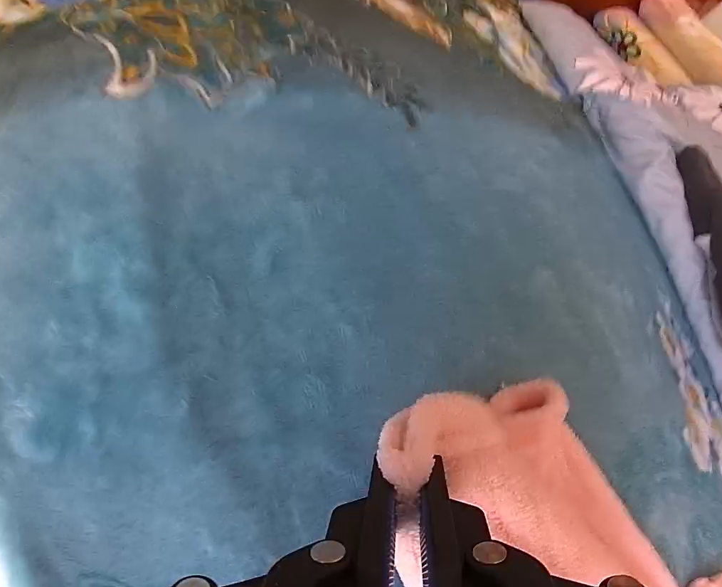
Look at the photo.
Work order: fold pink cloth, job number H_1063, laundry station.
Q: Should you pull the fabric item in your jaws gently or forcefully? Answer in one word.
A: Gently
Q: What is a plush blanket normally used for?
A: It is used to keep people warm, often on a bed or sofa.
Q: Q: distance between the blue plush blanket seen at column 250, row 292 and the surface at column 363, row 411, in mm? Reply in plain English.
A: I'd say 60 mm.
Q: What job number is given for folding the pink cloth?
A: Job number H_1063
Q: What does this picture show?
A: A black gripper is pinching a fluffy pink cloth over a blue plush surface with a floral pattern, with more folded fabrics at the upper right.
